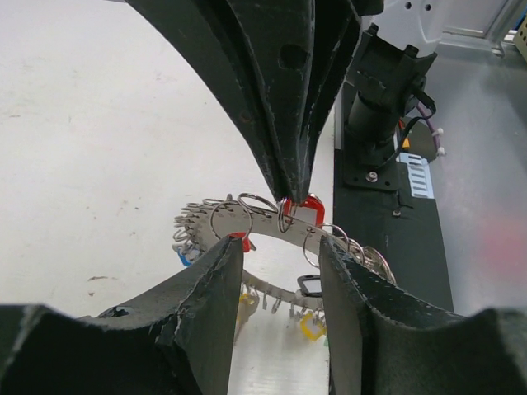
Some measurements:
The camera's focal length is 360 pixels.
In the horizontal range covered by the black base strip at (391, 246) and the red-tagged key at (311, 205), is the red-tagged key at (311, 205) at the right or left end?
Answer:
Left.
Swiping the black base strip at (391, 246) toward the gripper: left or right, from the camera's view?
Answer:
Left.
